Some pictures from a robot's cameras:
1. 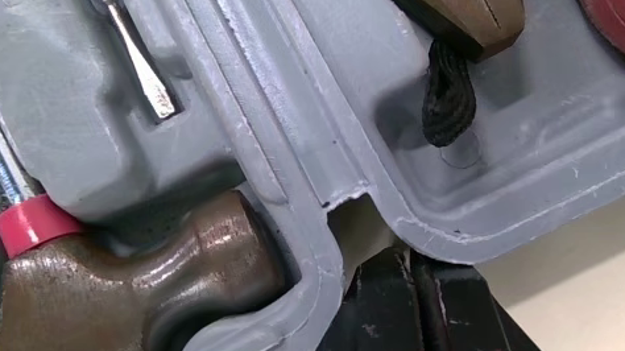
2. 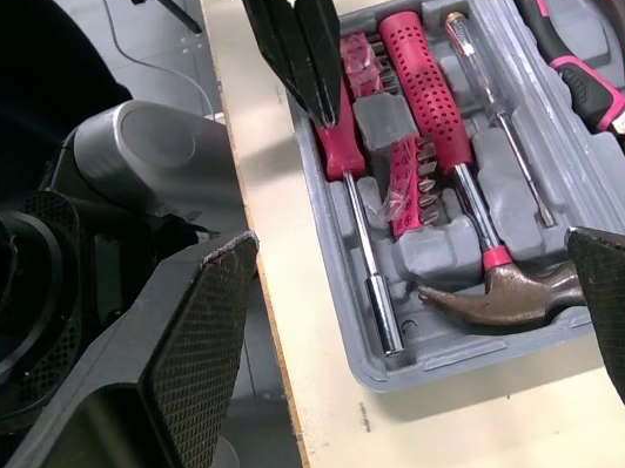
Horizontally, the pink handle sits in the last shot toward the right.
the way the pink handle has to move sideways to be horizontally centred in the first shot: right.
